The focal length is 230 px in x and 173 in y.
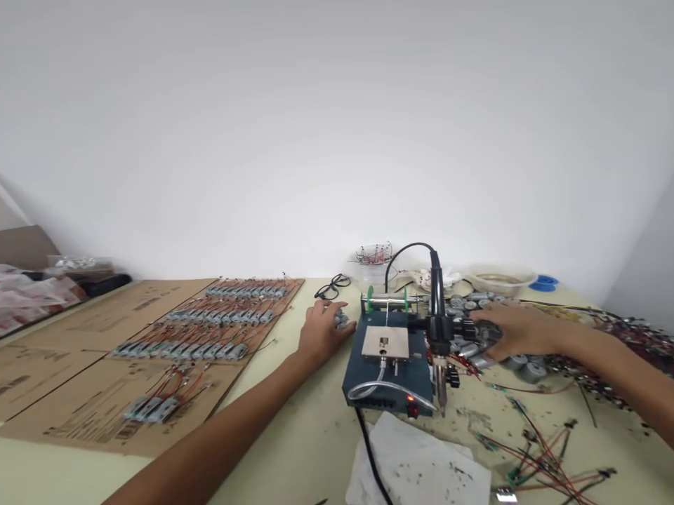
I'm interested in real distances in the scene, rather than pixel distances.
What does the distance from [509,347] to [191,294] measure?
82.5 centimetres

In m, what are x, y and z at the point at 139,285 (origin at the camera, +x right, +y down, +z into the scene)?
(-0.751, 0.170, 0.918)

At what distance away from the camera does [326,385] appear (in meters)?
0.38

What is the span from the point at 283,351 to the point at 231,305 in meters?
0.25

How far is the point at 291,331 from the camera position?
0.52 meters

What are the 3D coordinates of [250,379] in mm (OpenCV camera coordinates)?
(-150, 296, 412)

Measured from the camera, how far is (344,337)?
434 mm

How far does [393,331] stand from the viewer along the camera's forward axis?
0.35 m

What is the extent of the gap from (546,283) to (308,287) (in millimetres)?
603

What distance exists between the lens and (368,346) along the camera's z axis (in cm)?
33.2

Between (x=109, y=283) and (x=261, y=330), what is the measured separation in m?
0.79

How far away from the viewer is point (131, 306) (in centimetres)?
73.5

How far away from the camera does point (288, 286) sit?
703mm

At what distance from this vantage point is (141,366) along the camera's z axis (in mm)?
472

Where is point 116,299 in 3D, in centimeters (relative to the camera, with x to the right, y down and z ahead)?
(-72.9, 20.9, 80.2)

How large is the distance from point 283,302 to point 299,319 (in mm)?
84

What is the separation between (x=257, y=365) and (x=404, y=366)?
0.28m

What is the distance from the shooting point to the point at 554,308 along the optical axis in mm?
440
